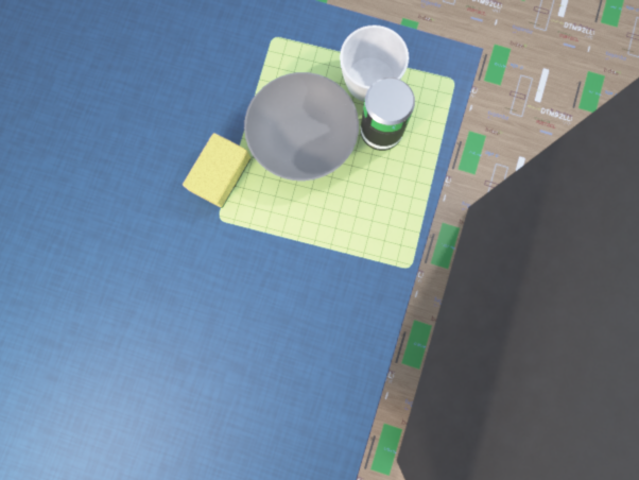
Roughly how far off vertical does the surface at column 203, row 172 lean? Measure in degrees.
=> 90°
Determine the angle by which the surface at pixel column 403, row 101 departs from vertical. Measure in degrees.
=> 90°
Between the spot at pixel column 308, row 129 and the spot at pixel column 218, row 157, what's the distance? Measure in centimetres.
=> 16.0 cm
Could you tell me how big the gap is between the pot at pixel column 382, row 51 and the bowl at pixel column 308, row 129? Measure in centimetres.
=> 1.1 cm
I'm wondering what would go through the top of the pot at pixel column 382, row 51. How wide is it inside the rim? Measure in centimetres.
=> 10.2 cm
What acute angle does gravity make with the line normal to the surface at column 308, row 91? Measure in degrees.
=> 40°
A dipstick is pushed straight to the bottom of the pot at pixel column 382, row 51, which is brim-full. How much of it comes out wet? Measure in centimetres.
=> 6.5 cm
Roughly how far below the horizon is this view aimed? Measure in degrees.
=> 80°
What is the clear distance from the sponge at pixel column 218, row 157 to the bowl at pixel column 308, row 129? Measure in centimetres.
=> 0.7 cm
